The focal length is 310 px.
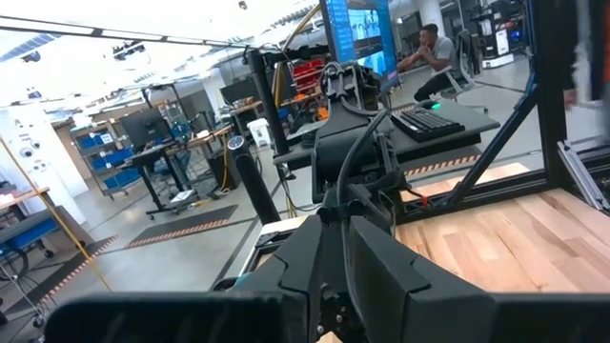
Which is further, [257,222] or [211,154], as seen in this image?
[211,154]

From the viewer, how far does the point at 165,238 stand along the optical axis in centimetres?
362.9

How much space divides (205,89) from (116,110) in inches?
60.73

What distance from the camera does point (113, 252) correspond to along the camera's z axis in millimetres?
3769

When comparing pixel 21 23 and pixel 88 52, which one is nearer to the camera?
pixel 21 23

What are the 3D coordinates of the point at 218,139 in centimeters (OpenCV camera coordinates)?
(-153.1, -59.8, 531.0)

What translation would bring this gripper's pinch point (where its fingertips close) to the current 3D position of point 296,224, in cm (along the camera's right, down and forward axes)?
(-4.2, 12.6, 78.9)

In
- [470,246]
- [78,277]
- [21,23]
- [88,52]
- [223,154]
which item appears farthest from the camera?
[88,52]

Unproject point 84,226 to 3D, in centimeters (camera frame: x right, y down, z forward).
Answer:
(-355.5, 82.6, 486.3)

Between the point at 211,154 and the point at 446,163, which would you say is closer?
the point at 446,163

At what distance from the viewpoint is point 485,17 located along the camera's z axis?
17.200 ft

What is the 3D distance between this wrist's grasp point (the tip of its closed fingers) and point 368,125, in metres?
0.225

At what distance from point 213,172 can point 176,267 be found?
196.3 cm

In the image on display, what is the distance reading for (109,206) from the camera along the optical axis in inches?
216.41

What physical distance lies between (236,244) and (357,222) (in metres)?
2.960

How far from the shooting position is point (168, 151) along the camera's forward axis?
4.300m

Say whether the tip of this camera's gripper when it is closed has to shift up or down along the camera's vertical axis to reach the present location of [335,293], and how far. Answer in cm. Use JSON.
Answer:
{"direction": "down", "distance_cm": 8.6}

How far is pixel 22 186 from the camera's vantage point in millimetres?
4351

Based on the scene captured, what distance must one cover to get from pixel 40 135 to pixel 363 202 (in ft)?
20.311

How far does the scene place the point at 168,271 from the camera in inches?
112.70

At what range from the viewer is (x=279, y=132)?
3.912ft

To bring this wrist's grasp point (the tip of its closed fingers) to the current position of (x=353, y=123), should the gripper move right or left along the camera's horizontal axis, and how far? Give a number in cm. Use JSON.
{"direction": "right", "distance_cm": 3.8}

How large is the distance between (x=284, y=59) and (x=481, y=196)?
809mm

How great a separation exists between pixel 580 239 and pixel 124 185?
20.615 feet

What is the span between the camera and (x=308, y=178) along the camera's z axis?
3920 millimetres

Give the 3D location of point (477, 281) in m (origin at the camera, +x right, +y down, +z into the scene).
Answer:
(0.281, 0.178, 0.509)

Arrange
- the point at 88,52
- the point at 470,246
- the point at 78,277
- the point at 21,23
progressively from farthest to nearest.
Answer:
the point at 88,52, the point at 78,277, the point at 21,23, the point at 470,246
